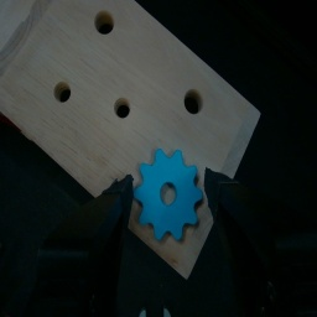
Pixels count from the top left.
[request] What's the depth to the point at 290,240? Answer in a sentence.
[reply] In camera coordinates, the point at 290,240 has a depth of 71 millimetres.
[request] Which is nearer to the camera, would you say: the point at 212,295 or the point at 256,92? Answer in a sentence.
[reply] The point at 212,295 and the point at 256,92 differ in depth, and the closer of them is the point at 212,295.
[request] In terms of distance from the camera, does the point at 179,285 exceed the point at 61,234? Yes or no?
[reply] Yes
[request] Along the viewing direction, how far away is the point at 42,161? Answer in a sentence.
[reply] Looking through the camera, the point at 42,161 is about 262 millimetres away.
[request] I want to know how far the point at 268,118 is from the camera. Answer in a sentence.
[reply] From where the picture was taken, the point at 268,118 is about 297 millimetres away.
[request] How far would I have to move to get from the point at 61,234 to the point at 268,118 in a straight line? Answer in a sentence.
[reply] Measured point to point, the point at 61,234 and the point at 268,118 are 310 millimetres apart.
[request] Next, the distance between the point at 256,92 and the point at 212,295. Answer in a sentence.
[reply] The direct distance between the point at 256,92 and the point at 212,295 works out to 233 millimetres.
